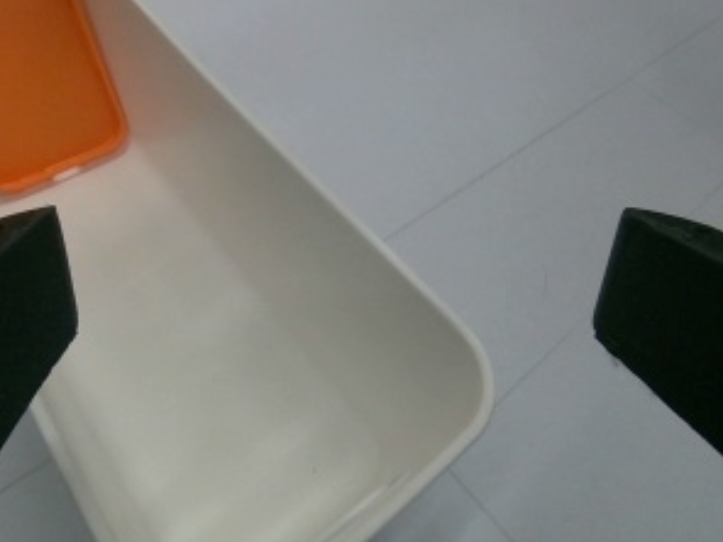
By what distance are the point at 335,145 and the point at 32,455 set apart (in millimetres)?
214

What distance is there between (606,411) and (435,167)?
15.2cm

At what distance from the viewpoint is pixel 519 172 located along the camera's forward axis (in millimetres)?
322

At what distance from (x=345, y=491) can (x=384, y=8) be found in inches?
13.26

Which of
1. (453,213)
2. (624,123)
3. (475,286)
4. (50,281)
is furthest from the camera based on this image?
(624,123)

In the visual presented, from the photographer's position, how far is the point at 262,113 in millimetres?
308

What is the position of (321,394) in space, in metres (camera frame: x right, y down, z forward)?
(-0.017, 0.051, 0.220)

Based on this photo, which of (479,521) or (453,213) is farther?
(453,213)

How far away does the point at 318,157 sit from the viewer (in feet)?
0.973

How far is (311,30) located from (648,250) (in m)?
0.332

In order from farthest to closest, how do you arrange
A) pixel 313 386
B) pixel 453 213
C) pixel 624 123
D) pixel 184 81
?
1. pixel 624 123
2. pixel 453 213
3. pixel 313 386
4. pixel 184 81

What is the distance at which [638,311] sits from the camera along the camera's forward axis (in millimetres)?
83

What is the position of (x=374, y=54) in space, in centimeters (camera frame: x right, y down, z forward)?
(0.8, -14.5, 35.8)

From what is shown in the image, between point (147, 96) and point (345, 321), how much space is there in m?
0.136

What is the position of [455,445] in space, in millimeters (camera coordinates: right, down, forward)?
(21, 40, 124)

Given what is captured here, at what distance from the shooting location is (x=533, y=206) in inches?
12.17

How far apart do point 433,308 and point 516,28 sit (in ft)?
1.112

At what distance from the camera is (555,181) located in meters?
0.324

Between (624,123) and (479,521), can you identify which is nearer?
(479,521)

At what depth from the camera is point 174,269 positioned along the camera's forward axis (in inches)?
9.31

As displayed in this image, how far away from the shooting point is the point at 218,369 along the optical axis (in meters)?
0.217

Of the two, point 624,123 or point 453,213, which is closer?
point 453,213

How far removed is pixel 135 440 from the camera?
194 mm
